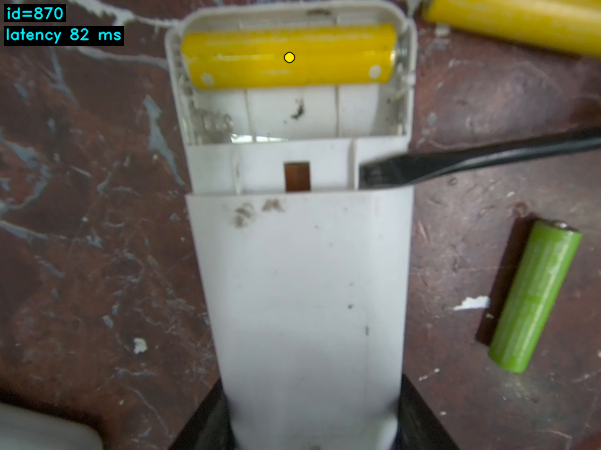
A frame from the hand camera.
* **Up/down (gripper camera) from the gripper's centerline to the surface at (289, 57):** up
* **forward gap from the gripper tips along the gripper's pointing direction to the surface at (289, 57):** 5 mm
